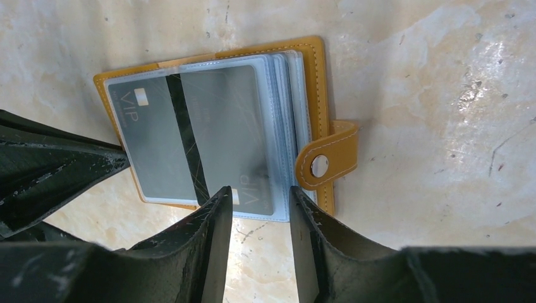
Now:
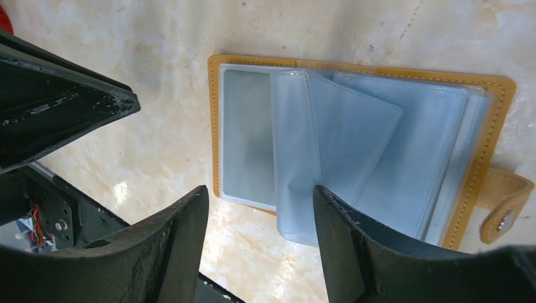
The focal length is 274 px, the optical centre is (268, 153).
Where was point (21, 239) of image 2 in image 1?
hidden
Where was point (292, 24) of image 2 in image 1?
[146, 29]
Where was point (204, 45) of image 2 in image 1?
[90, 63]
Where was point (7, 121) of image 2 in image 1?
moved
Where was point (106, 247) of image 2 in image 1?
on the gripper
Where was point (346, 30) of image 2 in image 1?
[185, 23]
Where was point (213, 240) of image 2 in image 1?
hidden
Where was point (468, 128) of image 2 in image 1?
[298, 88]
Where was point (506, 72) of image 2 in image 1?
[311, 31]
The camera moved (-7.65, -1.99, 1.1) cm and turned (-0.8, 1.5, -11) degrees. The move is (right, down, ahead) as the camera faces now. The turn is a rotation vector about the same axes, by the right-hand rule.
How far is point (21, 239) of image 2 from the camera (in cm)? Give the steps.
In image 1: hidden, so can't triangulate
Depth by eye ≈ 39.8 cm
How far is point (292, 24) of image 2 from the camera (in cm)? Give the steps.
In image 1: (146, 29)
Lens distortion: small
With the camera's turn undone = (146, 29) rotated by (0.8, -1.5, 11) degrees = (163, 1)
Shift in x = 163 − 292 = -129 px
Pixels from centre = 163 − 268 = -105 px
Depth = (focal length × move right − pixels from centre × move ahead) ÷ shift = (274 × (-7.65) − (-105) × 1.1) ÷ (-129) = (-2096.1 − (-115.5)) ÷ (-129) = -1980.6 ÷ (-129) = 15.4 cm
